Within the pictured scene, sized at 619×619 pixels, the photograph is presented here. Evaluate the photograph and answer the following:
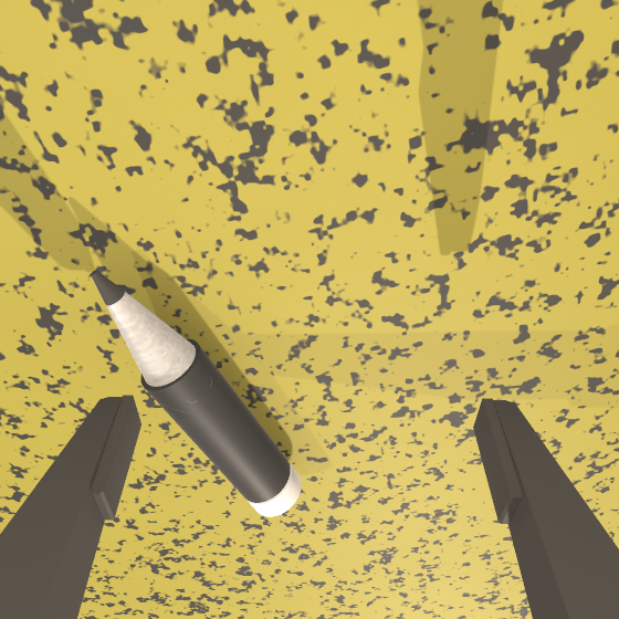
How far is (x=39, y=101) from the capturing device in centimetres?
10.8

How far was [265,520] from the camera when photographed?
0.661 feet

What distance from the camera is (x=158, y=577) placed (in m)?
0.225

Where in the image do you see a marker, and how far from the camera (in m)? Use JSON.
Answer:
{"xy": [203, 404], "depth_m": 0.140}

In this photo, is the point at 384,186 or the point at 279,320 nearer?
the point at 384,186

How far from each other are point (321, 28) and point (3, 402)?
5.18 inches

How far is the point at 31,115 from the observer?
11.0cm

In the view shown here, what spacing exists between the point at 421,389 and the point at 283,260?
0.194 feet

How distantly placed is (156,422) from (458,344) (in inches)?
3.55

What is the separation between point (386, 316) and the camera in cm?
14.4

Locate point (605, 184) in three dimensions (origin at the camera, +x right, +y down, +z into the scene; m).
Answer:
(0.064, -0.027, 0.122)

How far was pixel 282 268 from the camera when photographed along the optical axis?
134 millimetres

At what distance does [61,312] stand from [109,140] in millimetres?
49

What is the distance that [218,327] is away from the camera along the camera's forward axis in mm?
145

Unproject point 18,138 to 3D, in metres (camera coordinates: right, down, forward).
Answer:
(-0.058, -0.034, 0.112)

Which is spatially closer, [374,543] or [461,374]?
[461,374]

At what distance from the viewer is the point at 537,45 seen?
10.4cm

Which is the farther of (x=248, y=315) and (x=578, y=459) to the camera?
(x=578, y=459)
